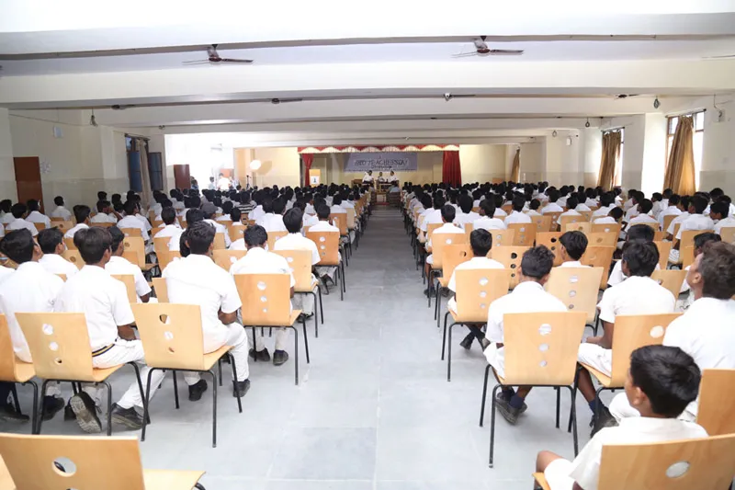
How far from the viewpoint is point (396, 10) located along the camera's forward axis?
4848 mm

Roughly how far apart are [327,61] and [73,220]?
18.2 feet

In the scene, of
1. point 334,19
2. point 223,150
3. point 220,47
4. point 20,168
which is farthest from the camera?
point 223,150

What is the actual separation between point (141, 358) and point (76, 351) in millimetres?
419

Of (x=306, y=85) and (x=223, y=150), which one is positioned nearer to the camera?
(x=306, y=85)

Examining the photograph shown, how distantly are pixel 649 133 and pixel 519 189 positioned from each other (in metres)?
3.93

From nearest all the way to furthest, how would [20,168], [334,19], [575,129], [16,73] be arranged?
[334,19], [16,73], [20,168], [575,129]

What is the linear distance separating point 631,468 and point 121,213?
371 inches

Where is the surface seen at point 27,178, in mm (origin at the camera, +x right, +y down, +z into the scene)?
(-6844, -1330, 10477)

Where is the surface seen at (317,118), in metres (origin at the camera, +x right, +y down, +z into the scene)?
(-1.07, -2.71, 11.15)

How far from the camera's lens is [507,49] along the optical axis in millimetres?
6938

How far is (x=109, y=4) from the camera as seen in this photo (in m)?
4.83

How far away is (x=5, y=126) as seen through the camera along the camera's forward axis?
907 centimetres

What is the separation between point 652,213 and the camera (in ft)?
28.4

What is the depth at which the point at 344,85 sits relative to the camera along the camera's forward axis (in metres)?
7.67

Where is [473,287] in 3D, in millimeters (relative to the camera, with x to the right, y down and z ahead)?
(713, 284, 3502)

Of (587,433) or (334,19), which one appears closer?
(587,433)

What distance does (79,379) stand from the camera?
2.70 metres

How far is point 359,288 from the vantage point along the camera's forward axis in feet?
21.5

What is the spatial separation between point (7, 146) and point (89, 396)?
8.19 meters

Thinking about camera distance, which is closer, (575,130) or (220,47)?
(220,47)

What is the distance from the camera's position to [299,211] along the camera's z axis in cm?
504

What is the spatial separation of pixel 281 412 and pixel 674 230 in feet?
17.8
